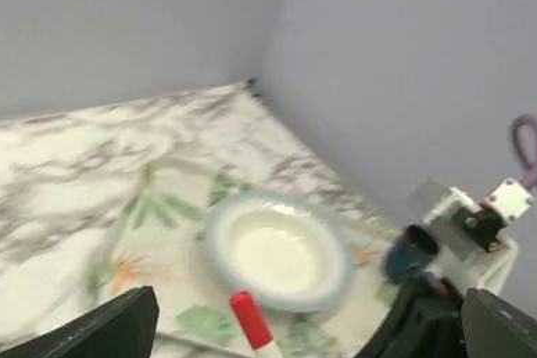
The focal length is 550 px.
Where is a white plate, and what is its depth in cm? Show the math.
Pixel: (275, 249)
Opposite edges: (210, 215), (347, 287)
Apparent span = sqrt((347 - 210)^2 + (287 - 215)^2) = 155 px
Actual span ≈ 20.5 cm
Distance = focal length * actual span / apparent span = 550 * 20.5 / 155 = 72.7 cm
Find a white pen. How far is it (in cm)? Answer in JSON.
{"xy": [243, 305], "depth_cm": 28.0}
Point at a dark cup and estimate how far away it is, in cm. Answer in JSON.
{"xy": [414, 250], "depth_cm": 77.7}
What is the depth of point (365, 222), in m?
0.89
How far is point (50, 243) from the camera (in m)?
0.64
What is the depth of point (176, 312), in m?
0.64
